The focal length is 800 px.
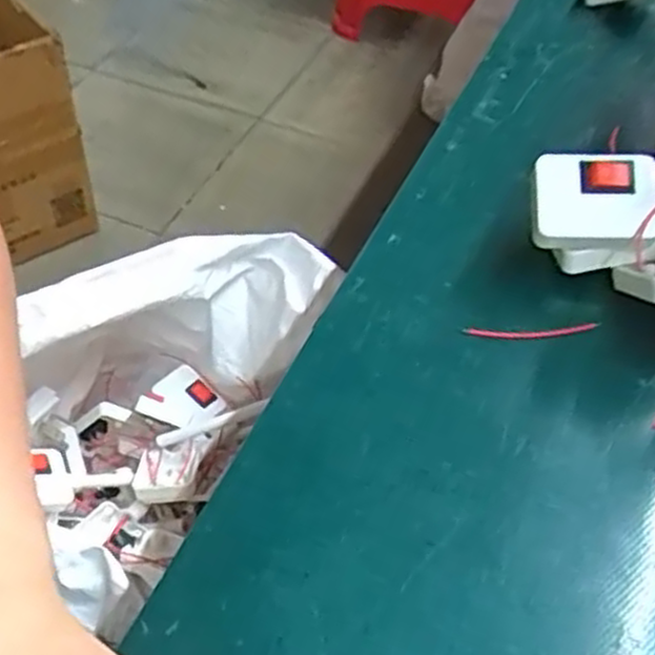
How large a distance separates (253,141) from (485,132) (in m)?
1.21

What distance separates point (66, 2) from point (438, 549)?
1805mm

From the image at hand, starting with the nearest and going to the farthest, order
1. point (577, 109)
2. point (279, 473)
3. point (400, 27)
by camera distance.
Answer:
point (279, 473) < point (577, 109) < point (400, 27)

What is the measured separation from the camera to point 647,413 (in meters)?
0.31

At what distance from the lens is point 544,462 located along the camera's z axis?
0.29m

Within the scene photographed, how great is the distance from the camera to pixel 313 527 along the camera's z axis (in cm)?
26.2

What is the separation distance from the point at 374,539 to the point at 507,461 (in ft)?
0.19

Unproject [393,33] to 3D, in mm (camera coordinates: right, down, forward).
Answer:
(149, -670, 1874)

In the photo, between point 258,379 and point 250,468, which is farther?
point 258,379

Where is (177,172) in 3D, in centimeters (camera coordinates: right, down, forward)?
(-27.6, -28.2, 145.9)

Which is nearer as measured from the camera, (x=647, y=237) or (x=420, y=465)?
(x=420, y=465)

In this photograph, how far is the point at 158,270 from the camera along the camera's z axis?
487 millimetres

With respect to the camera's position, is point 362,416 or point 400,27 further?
point 400,27

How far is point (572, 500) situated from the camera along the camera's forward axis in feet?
0.91

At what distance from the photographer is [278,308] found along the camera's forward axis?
517 mm

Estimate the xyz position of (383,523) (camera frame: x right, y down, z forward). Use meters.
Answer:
(0.019, 0.066, 0.265)

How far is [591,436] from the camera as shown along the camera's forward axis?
297 mm

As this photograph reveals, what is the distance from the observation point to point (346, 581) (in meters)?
0.25

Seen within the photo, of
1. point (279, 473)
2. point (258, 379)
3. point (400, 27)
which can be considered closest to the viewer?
point (279, 473)

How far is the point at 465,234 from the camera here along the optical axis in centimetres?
36.5

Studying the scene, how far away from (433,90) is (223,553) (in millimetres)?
1461

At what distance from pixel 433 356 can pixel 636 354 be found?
8.1 cm
